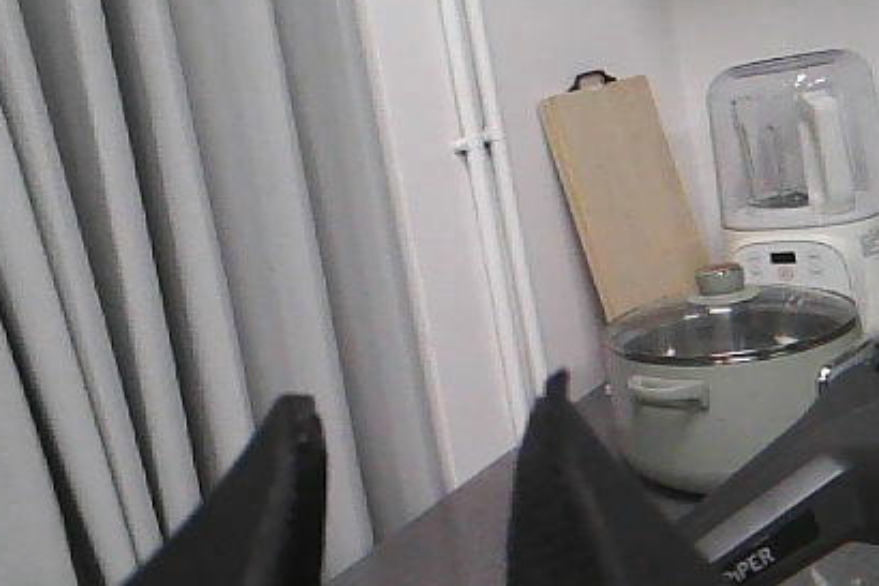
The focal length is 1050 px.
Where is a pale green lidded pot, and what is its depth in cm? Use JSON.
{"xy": [734, 381], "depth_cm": 93.7}
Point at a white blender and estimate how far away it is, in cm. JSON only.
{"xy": [798, 194], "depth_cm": 139.1}
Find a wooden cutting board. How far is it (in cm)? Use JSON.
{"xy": [631, 194], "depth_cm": 141.5}
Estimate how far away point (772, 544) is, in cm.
39.1
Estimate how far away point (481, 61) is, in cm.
121.8
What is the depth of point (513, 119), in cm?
127.7
